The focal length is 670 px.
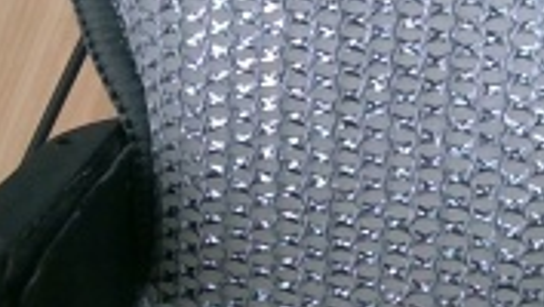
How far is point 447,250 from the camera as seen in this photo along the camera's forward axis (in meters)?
0.081

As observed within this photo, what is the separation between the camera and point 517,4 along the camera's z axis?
0.076 meters

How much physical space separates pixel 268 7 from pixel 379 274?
0.116ft

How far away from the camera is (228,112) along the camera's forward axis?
0.270ft

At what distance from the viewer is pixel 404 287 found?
0.270 ft

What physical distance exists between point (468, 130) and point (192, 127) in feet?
0.111

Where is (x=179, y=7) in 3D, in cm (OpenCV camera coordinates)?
(-1.1, -1.8, 8.2)

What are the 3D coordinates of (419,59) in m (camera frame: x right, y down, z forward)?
(0.018, -0.011, 0.078)

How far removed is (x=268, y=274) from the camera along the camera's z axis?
0.278 feet

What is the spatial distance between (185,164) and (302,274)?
0.020m

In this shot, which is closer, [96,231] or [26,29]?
[96,231]

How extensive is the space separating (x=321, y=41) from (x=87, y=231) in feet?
0.114

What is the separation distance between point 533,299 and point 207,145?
4.4 centimetres

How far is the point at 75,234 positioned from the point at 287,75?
1.18 inches

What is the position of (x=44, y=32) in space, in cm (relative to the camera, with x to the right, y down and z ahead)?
(-12.4, -6.7, 37.3)

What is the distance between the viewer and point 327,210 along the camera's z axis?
8.2 cm

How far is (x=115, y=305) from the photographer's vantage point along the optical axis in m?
0.084

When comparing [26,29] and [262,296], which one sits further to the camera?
[26,29]

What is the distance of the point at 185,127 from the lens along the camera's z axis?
0.276 feet

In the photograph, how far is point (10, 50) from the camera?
0.384m
